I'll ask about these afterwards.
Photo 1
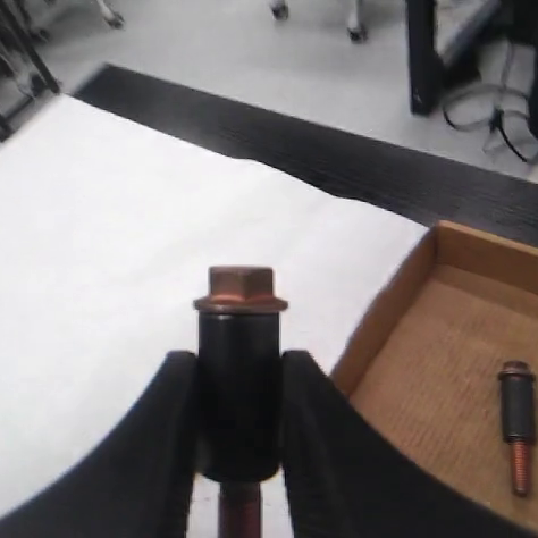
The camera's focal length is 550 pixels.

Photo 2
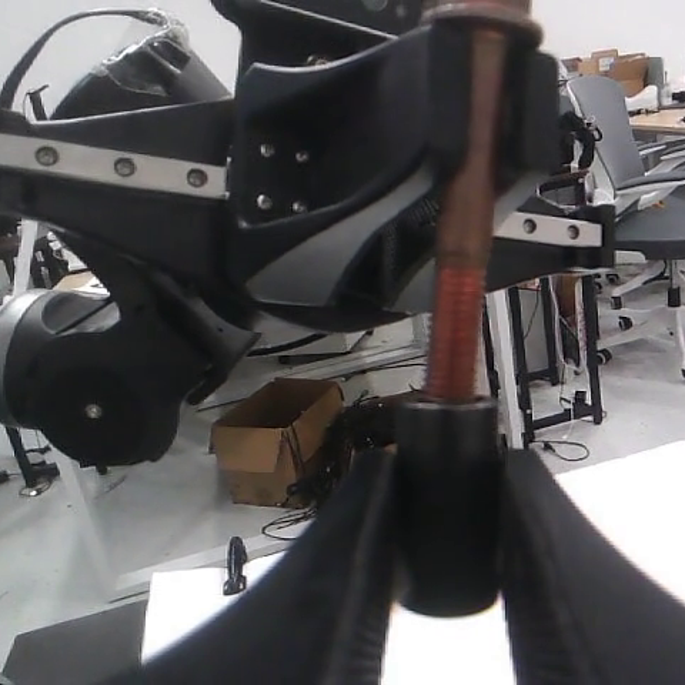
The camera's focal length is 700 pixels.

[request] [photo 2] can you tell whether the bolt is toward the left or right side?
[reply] left
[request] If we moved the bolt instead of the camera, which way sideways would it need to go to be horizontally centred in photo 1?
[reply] left
